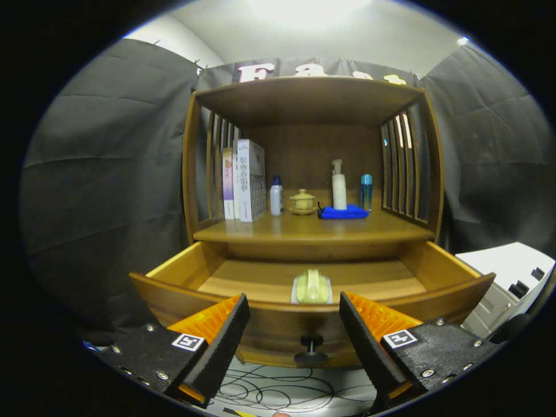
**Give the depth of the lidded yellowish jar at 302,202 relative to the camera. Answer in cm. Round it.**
The camera is 56 cm from the lidded yellowish jar at 302,202.

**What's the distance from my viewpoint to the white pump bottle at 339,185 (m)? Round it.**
0.56 m, roughly.

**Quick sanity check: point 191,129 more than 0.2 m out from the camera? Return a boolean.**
true

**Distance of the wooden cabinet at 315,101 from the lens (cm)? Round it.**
It's 42 cm away.

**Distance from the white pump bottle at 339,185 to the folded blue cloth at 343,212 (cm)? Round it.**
It's about 12 cm.

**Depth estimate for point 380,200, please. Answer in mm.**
It's 621 mm away.

